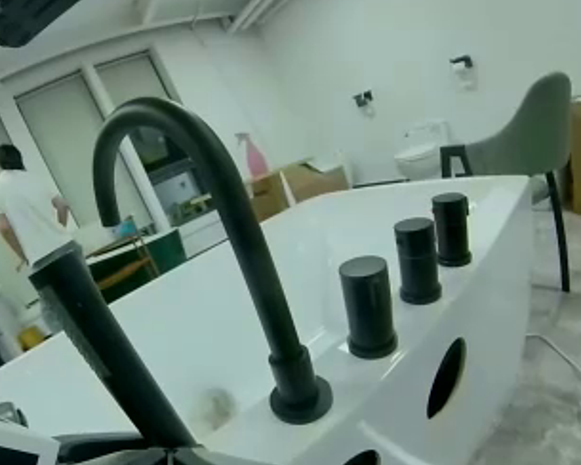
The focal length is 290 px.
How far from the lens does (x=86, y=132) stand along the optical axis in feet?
8.169

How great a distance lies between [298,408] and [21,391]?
782mm

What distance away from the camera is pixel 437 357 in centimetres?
30.0

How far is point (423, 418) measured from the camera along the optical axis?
0.301m

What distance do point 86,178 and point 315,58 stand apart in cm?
282.8

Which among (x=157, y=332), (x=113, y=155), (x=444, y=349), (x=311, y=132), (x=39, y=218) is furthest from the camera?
(x=311, y=132)

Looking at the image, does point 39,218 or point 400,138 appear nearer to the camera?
point 39,218

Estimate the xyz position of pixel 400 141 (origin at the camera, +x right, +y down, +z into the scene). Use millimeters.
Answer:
(1152, -936, 3192)

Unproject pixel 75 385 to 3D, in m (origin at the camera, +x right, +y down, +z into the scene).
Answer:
(-0.558, 0.400, 0.550)

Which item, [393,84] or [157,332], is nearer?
[157,332]

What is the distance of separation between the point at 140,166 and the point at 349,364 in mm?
3053

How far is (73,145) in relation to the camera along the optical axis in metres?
2.395

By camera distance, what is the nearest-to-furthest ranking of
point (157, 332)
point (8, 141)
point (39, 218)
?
point (157, 332) < point (39, 218) < point (8, 141)

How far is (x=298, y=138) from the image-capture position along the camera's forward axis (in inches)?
154.02

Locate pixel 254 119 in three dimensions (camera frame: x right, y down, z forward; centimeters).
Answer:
(-37.3, -136.5, 355.9)

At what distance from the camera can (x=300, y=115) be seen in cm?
387.2

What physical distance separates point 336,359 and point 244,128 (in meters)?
3.521

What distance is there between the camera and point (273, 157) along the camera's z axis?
3.676m

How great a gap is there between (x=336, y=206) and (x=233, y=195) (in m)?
0.921

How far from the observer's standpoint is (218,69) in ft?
10.934

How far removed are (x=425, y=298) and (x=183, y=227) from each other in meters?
3.046

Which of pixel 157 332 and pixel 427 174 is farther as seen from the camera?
pixel 427 174

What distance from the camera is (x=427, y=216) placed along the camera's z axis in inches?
33.29
